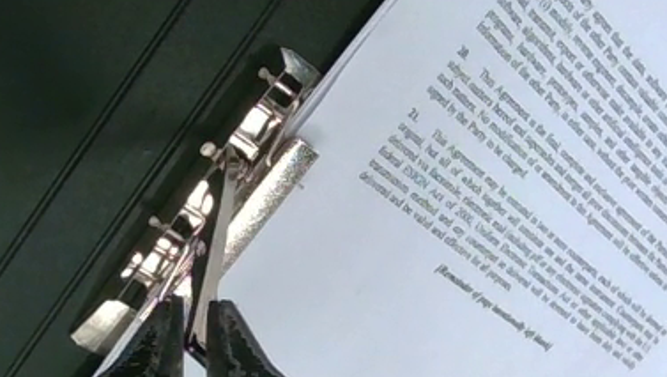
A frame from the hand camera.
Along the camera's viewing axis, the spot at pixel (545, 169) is 0.258 m out.
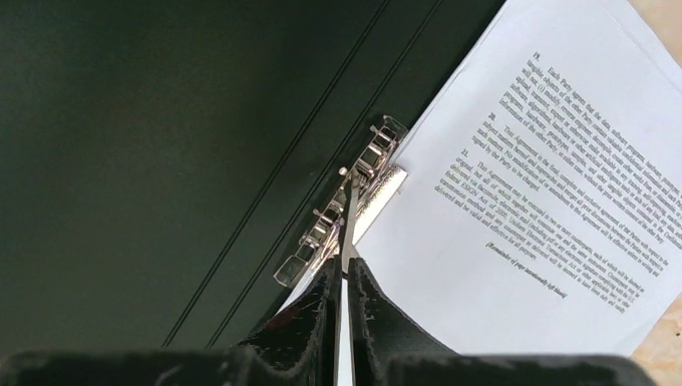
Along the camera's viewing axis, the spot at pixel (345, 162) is 0.210 m out.
